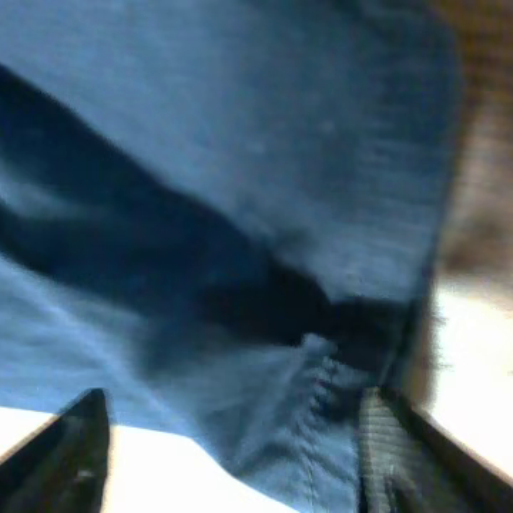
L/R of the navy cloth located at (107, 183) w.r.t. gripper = left
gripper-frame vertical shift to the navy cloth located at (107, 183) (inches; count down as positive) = -1.4
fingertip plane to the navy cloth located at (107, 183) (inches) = 2.1
